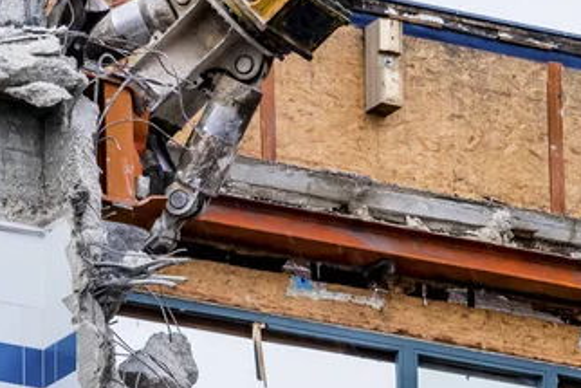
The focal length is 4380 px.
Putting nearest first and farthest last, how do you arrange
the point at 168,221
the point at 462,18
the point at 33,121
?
1. the point at 33,121
2. the point at 168,221
3. the point at 462,18

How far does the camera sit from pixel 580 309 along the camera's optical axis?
2972 centimetres

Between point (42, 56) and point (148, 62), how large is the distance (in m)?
4.19

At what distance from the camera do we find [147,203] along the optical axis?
21967 millimetres

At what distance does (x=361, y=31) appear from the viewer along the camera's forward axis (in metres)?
29.5

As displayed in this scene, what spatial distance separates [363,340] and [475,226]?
5.07 ft

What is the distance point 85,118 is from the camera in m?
21.0

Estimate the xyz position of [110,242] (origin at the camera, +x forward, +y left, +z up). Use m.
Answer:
(21.03, 0.86, -0.23)

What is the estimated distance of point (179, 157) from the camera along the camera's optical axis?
83.8 ft

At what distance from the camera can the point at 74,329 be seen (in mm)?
20205

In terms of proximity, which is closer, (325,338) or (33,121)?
(33,121)

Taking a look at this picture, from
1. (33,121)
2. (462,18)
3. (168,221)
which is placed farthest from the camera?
(462,18)

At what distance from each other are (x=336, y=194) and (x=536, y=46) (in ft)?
7.68

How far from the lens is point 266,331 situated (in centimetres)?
2788

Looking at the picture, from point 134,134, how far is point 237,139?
3.78 meters

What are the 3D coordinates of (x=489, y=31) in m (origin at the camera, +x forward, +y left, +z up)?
(30.08, -1.37, 1.12)

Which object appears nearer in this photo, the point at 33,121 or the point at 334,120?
the point at 33,121

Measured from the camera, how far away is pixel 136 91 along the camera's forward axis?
22.1m

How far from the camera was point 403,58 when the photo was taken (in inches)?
1165

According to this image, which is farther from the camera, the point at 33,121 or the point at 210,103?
the point at 210,103

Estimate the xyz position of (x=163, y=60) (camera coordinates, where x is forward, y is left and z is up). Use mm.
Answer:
(24993, 726, 762)

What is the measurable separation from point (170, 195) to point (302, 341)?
3214 mm

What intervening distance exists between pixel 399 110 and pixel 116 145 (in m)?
8.44
